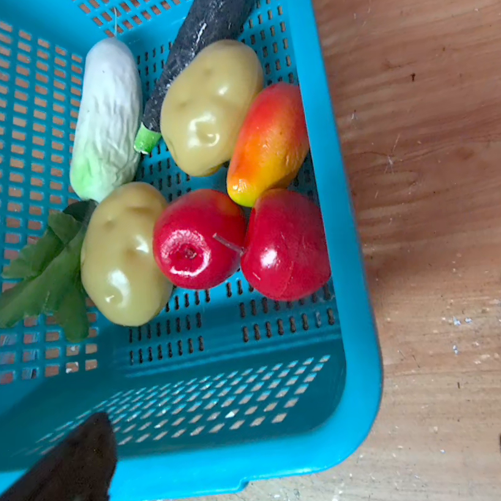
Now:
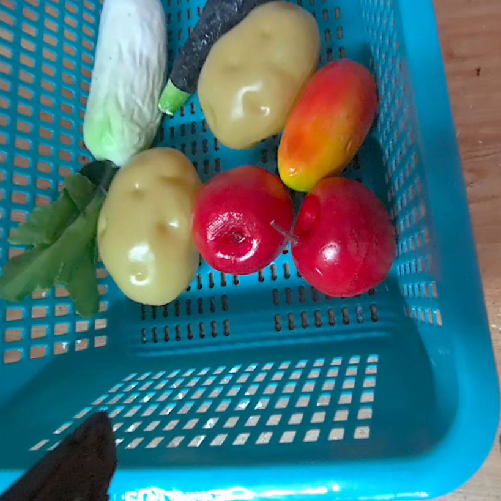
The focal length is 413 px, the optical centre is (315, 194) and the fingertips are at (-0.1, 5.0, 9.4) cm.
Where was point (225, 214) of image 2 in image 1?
[175, 233]
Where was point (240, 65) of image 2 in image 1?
[188, 100]
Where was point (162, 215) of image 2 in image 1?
[130, 241]
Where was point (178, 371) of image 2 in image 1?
[157, 386]
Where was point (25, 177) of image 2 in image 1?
[17, 220]
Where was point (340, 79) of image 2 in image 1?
[272, 100]
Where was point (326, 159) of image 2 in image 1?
[265, 173]
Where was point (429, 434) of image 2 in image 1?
[327, 412]
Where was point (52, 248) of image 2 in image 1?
[38, 279]
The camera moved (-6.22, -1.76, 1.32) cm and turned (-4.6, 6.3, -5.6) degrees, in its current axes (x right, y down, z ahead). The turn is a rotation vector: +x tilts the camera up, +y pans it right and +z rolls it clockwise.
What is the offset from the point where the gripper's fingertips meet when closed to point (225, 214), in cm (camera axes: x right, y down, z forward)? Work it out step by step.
Match in image 1: (175, 233)
Lens distortion: small
Corrected for the turn = (175, 233) rotated by (4.6, -6.3, 5.6) degrees = (121, 184)
Parallax in x = 121 - 225 = -104 px
Pixels from centre = 121 - 315 = -194 px
Depth = (focal length × move right - pixels from centre × move ahead) / parallax = (413 × (-6.22) - (-194) × 1.32) / (-104) = (-2568.86 - (-256.08)) / (-104) = -2312.78 / (-104) = 22.2 cm
Right of the camera = (x - centre x) × depth / focal length = (225 - 315) × 22.2 / 413 = -4.8 cm
Down from the camera = (y - centre y) × depth / focal length = (214 - 194) × 22.2 / 413 = 1.1 cm
Offset = (right, down, depth) - fingertips = (-4.8, 1.1, 22.2) - (-0.1, 5.0, 9.4) = (-4.7, -3.9, 12.8) cm
Between the fingers? no
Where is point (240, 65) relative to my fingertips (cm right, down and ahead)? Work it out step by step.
Match in image 1: (188, 100)
Lens distortion: small
Corrected for the turn = (188, 100) rotated by (4.6, -6.3, 5.6) degrees = (145, 45)
Parallax in x = 145 - 240 = -95 px
Pixels from centre = 145 - 315 = -170 px
Depth = (focal length × move right - pixels from centre × move ahead) / parallax = (413 × (-6.22) - (-170) × 1.32) / (-95) = (-2568.86 - (-224.4)) / (-95) = -2344.46 / (-95) = 24.7 cm
Right of the camera ≈ -4.5 cm
Down from the camera ≈ -7.2 cm
Offset = (right, down, depth) - fingertips = (-4.5, -7.2, 24.7) - (-0.1, 5.0, 9.4) = (-4.4, -12.2, 15.3) cm
Between the fingers? no
